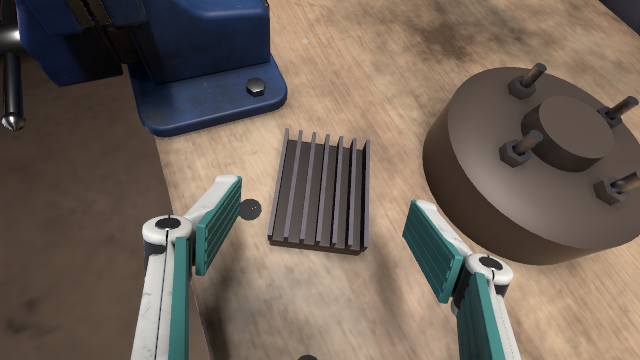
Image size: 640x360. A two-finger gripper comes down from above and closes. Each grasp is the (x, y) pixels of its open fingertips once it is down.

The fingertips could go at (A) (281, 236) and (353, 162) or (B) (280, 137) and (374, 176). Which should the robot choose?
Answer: B

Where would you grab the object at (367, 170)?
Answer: [[264, 187], [374, 202]]

